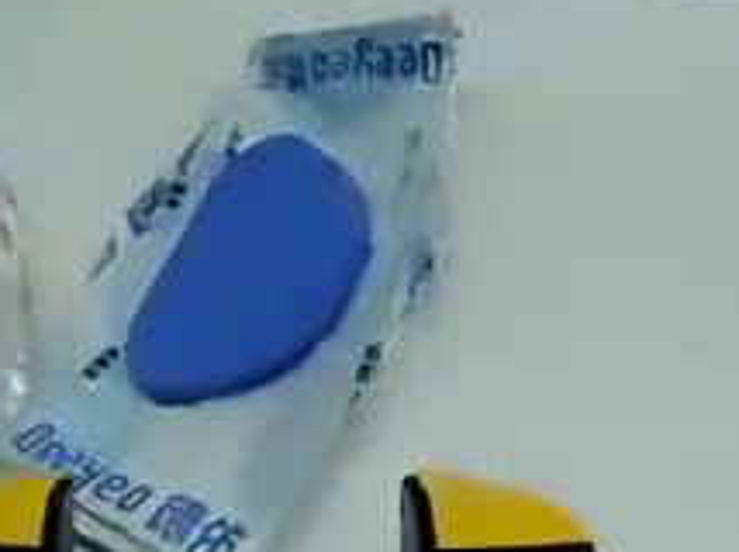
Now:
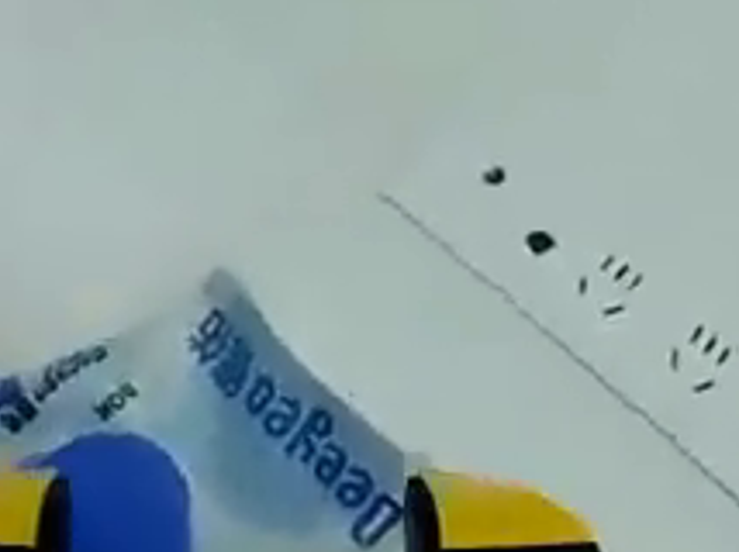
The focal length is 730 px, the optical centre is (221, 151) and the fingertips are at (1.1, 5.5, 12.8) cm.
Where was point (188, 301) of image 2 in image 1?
[242, 77]
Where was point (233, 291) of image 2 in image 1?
[266, 40]
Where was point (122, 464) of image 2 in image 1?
[263, 157]
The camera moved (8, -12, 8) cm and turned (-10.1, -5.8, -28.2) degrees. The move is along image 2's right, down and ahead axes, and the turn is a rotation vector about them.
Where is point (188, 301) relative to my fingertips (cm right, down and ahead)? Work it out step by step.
Same point in image 1: (242, 77)
Lens distortion: small
Corrected for the turn = (242, 77) rotated by (10.1, 5.8, 28.2) degrees = (381, -15)
Parallax in y = -15 - 301 = -316 px
Pixels from centre = -15 - 151 = -166 px
Depth = (focal length * move down - pixels from centre * move ahead) / parallax = (730 * (-12) - (-166) * 8) / (-316) = (-8760 - (-1328)) / (-316) = -7432 / (-316) = 23.5 cm
Right of the camera = (x - centre x) * depth / focal length = (188 - 221) * 23.5 / 730 = -1.1 cm
Down from the camera = (y - centre y) * depth / focal length = (301 - 151) * 23.5 / 730 = 4.8 cm
From the fingertips = (right, down, depth) - fingertips = (-1.1, 4.8, 23.5) - (1.1, 5.5, 12.8) = (-2.2, -0.7, 10.7) cm
Between the fingers? no
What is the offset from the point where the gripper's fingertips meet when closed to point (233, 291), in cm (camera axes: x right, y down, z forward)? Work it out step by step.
Same point in image 1: (266, 40)
Lens distortion: small
Corrected for the turn = (266, 40) rotated by (10.1, 5.8, 28.2) degrees = (424, -39)
Parallax in y = -39 - 291 = -330 px
Pixels from centre = -39 - 151 = -190 px
Depth = (focal length * move down - pixels from centre * move ahead) / parallax = (730 * (-12) - (-190) * 8) / (-330) = (-8760 - (-1520)) / (-330) = -7240 / (-330) = 21.9 cm
Right of the camera = (x - centre x) * depth / focal length = (233 - 221) * 21.9 / 730 = 0.4 cm
Down from the camera = (y - centre y) * depth / focal length = (291 - 151) * 21.9 / 730 = 4.2 cm
From the fingertips = (right, down, depth) - fingertips = (0.4, 4.2, 21.9) - (1.1, 5.5, 12.8) = (-0.7, -1.3, 9.1) cm
Between the fingers? no
